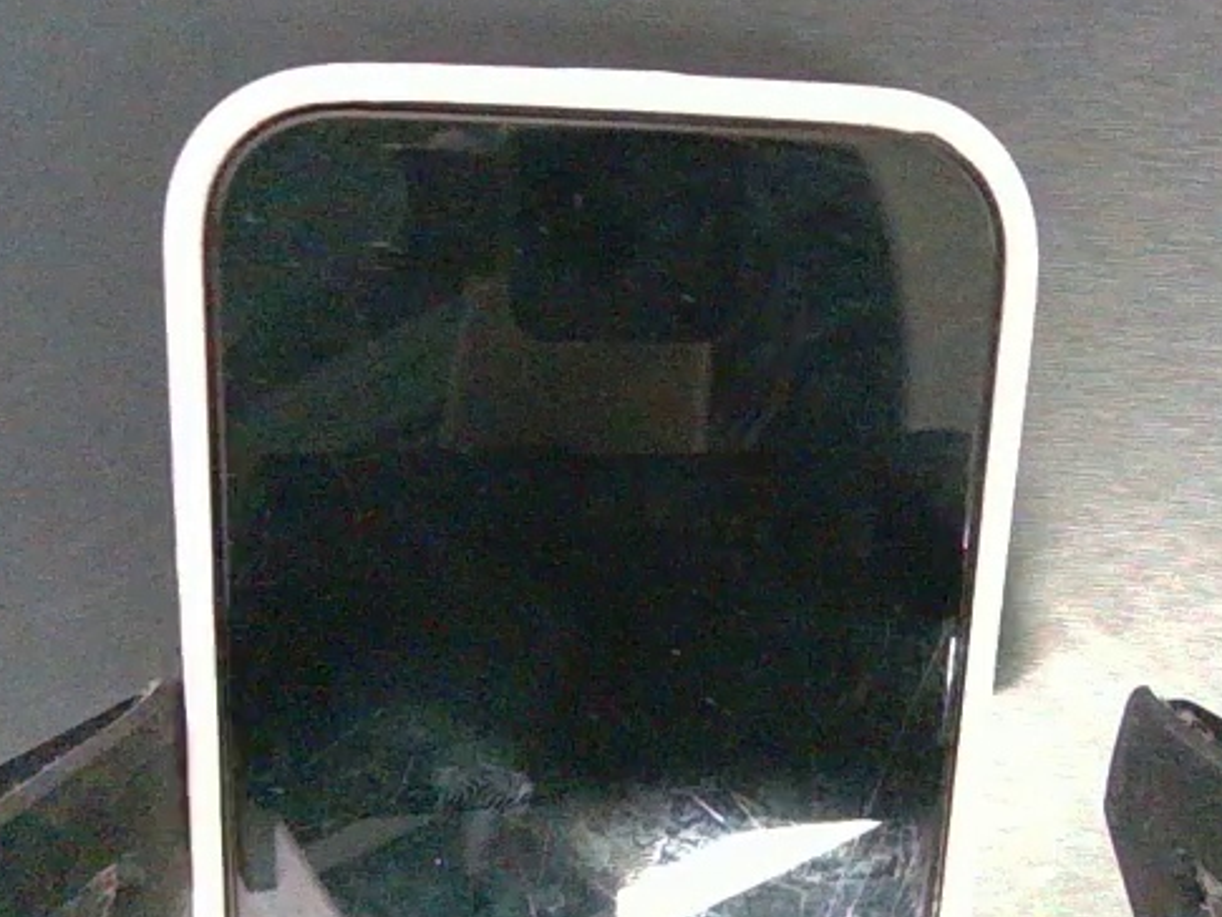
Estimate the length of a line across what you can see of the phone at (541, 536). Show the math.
True span ≈ 8.0 cm
Opposite edges: (177, 534), (1006, 540)
Span in the image = √((1006 − 177)² + (540 − 534)²) = 829 px
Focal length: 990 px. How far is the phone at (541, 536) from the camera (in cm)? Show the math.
Distance = focal length × true span ÷ span in the image = 990 × 8.0 ÷ 829 = 9.6 cm
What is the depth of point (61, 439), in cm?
9.6
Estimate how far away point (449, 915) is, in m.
0.102
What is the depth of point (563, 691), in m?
0.098
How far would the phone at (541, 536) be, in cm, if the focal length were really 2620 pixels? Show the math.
Distance = focal length × true span ÷ span in the image = 2620 × 8.0 ÷ 829 = 25.3 cm
